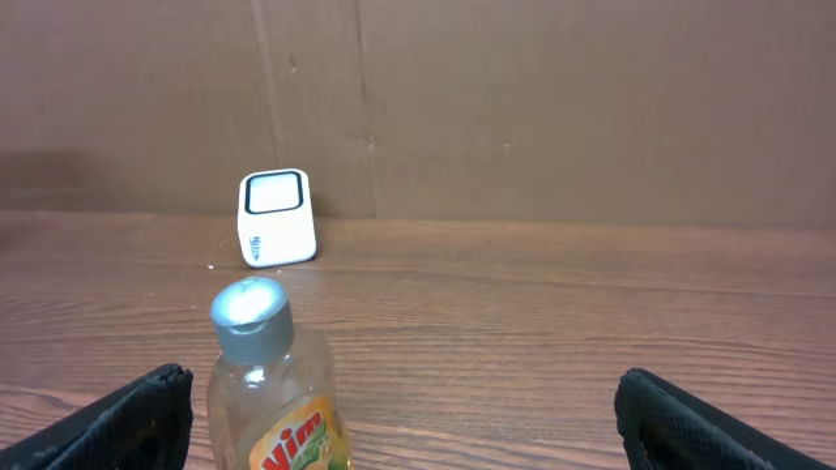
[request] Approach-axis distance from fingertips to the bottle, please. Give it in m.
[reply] Along the gripper's pointing direction, the bottle lies ahead of the fingertips by 0.055 m.
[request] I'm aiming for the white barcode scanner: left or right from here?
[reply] To reach the white barcode scanner, the hand has to go left.
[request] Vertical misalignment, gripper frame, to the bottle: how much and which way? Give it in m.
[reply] In the tool frame, the up-or-down offset from the tool line to the bottle is 0.080 m down.
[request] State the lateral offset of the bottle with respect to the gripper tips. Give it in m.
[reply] The off-center distance of the bottle from the gripper centerline is 0.058 m left.
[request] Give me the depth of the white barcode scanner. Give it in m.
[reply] From the viewpoint of this photo, the white barcode scanner is 0.511 m away.
